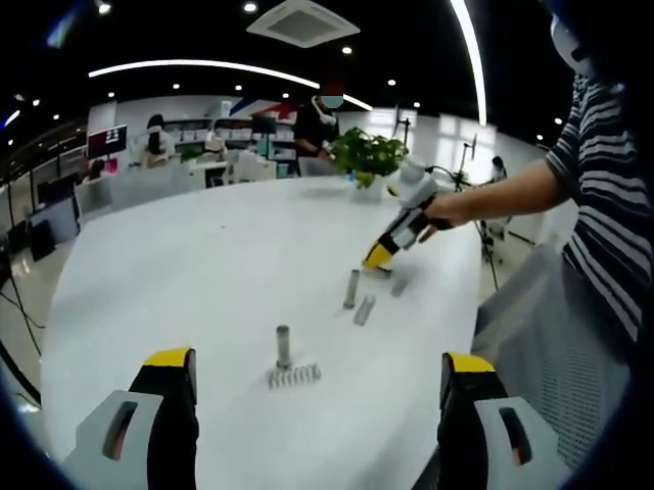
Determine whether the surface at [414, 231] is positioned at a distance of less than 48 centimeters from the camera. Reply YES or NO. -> YES.
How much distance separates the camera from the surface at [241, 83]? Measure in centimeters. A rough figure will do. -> From the viewpoint of this photo, the surface at [241, 83] is 374 centimeters away.
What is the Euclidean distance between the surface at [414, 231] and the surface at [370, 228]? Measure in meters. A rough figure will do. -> The distance separating the surface at [414, 231] and the surface at [370, 228] is roughly 0.29 meters.
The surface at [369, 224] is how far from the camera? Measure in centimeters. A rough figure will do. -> From where the picture was taken, the surface at [369, 224] is about 63 centimeters away.
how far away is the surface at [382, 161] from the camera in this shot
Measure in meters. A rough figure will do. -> The distance between the lens and the surface at [382, 161] is 0.82 meters.
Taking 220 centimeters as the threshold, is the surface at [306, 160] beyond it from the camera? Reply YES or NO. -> NO.
